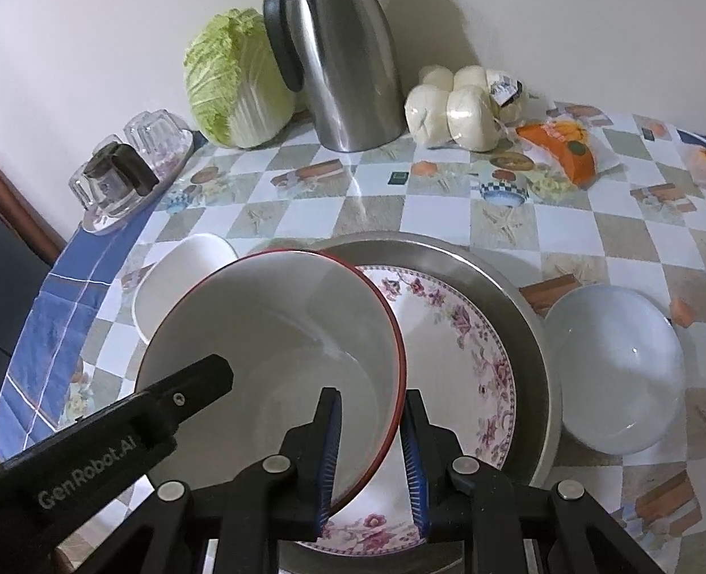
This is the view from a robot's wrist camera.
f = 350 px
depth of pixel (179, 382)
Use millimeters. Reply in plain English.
The range from the camera to pixel (179, 382) is 120 millimeters.
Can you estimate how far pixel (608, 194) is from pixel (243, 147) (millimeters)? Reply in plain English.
The actual distance between pixel (243, 147) and pixel (608, 194) is close to 491 millimeters.
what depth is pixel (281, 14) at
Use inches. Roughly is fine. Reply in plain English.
In camera coordinates, pixel (281, 14) has a depth of 10 inches.
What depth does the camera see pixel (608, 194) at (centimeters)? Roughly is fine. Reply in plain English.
Pixel (608, 194) appears at a camera distance of 30 centimeters.
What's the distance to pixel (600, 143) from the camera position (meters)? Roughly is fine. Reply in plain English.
The range from the camera to pixel (600, 143) is 0.30 meters.
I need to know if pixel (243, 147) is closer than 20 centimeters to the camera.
No.
